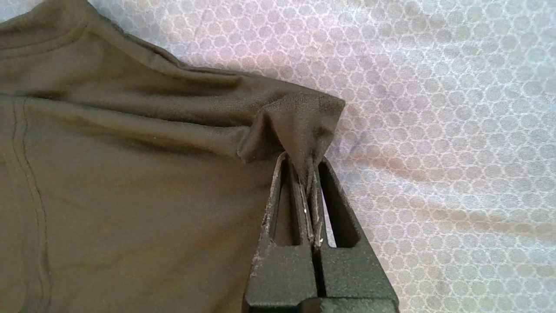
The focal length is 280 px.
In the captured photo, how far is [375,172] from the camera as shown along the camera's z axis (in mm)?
146

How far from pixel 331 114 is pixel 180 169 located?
0.08 meters

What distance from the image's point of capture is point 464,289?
140mm

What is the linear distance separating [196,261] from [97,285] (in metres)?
0.07

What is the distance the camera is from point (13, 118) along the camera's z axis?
6.20 inches

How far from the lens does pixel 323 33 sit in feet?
0.47

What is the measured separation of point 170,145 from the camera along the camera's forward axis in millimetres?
144

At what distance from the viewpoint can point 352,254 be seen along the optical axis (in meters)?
0.08

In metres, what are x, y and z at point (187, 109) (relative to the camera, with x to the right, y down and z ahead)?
(-0.046, -0.024, 0.139)

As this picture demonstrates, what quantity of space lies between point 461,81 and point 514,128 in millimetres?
33

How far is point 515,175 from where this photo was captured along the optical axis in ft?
0.44

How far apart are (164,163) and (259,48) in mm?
79

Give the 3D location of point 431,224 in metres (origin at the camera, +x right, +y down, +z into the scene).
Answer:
(0.077, 0.034, 0.142)

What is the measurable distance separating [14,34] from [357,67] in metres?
0.19

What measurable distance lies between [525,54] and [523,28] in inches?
0.45

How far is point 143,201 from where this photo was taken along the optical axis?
0.15 meters

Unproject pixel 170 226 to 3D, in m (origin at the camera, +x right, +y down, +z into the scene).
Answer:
(-0.058, 0.037, 0.149)

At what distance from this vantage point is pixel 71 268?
16.6cm
